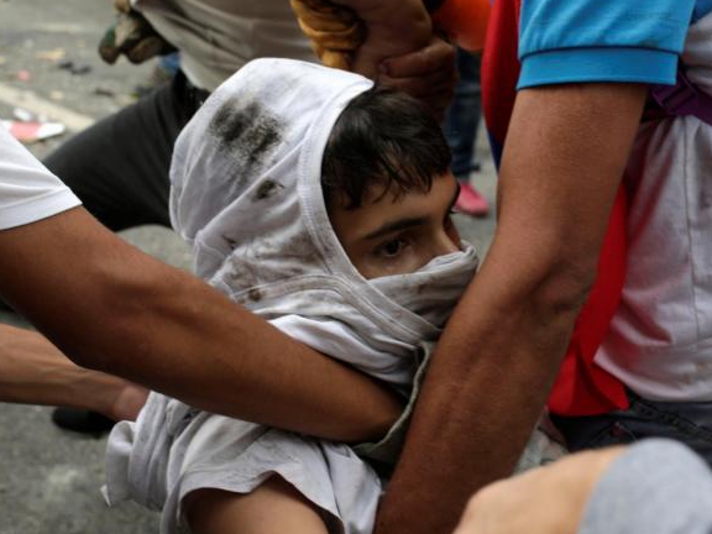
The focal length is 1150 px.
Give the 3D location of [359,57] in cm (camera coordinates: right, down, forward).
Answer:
(0, -32, 175)

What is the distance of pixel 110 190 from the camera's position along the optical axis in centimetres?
246

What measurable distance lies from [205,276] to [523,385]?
442 mm

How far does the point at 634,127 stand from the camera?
4.05ft

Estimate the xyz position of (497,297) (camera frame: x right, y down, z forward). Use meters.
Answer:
(0.16, 0.03, 1.26)

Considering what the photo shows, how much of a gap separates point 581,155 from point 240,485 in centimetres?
51

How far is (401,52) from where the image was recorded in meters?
1.75

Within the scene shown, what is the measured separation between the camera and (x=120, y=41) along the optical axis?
2.13 m

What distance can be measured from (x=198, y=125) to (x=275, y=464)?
1.44ft

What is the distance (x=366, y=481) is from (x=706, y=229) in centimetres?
50

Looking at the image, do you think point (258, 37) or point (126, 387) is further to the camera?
point (258, 37)

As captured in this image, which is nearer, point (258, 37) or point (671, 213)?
point (671, 213)

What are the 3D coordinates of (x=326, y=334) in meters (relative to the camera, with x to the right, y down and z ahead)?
(-0.03, 0.08, 1.33)

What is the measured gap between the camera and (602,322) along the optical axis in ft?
4.67

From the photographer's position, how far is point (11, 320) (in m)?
3.53

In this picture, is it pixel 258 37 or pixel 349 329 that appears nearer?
pixel 349 329

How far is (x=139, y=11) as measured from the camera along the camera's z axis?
211cm

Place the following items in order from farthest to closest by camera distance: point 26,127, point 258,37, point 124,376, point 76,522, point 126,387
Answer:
point 26,127 > point 76,522 > point 258,37 > point 126,387 > point 124,376

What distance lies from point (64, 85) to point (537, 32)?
487cm

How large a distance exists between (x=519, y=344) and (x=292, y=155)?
1.13 feet

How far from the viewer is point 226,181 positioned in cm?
140

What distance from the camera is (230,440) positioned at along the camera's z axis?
130 cm

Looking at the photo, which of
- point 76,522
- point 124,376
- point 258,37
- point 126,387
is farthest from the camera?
point 76,522
